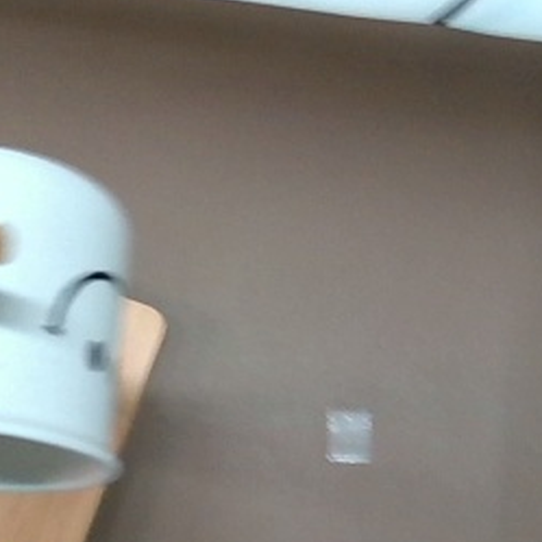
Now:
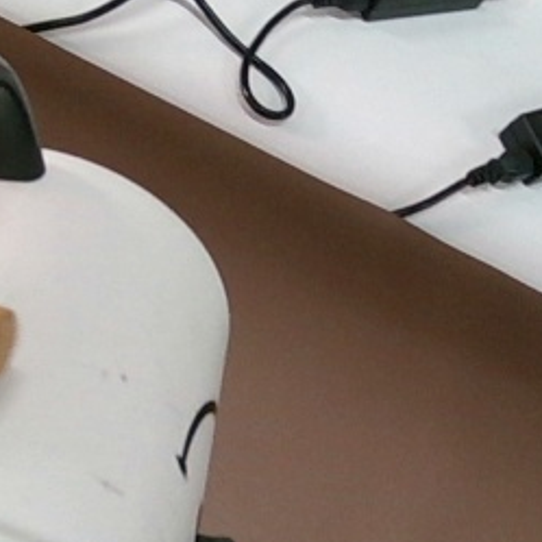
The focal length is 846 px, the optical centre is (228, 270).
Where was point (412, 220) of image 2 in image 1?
[452, 24]
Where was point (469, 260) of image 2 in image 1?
[516, 41]
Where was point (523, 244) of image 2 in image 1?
out of view
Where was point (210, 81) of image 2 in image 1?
out of view
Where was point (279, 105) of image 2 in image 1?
out of view
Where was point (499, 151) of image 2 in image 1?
out of view
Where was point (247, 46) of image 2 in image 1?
out of view
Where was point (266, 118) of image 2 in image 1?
out of view
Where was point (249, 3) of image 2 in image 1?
out of view
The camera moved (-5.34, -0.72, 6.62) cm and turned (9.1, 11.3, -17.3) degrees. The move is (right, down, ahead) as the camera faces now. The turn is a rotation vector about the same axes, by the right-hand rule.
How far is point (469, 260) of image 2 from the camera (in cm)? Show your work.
Same point in image 1: (516, 41)
Lens distortion: small
Corrected for the turn = (516, 41) rotated by (-9.1, -11.3, 17.3) degrees = (368, 251)
Disparity in x = 368 - 469 = -101 px
Pixels from centre = 368 - 228 = 140 px
Depth = (focal length * move right - pixels from centre * move ahead) / disparity = (846 * (-5.34) - 140 * 6.62) / (-101) = (-4517.64 - 926.8) / (-101) = -5444.44 / (-101) = 53.9 cm
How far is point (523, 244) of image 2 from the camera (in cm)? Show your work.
Same point in image 1: out of view, so can't triangulate
Depth ~ 58.2 cm
